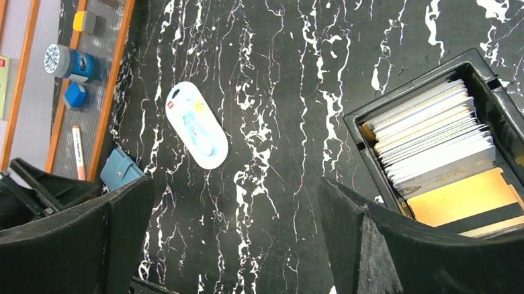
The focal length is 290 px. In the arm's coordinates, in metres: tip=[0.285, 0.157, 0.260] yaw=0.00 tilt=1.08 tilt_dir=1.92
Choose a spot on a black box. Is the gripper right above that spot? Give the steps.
Black box: pixel (498, 114)
Spot straight below the gripper: (347, 179)
Gap right in the picture ≈ 0.138 m
Gap up in the picture ≈ 0.052 m
Picture right, in the arm's axes = (cos(yaw), sin(yaw)) = (cos(0.00), sin(0.00)) = (1.000, 0.000)
Picture up, in the arm's axes = (-sin(yaw), cos(yaw)) = (0.000, 1.000)
Move = gap right × picture right + gap up × picture up = 0.138 × (1.000, 0.000) + 0.052 × (0.000, 1.000) = (0.138, 0.052) m
Goal = tip + move = (0.285, 0.157) + (0.138, 0.052) = (0.423, 0.209) m
Length of the move = √(0.138² + 0.052²) = 0.147 m
Lined up (within 0.02 m)? 0.147 ≥ 0.02, so no
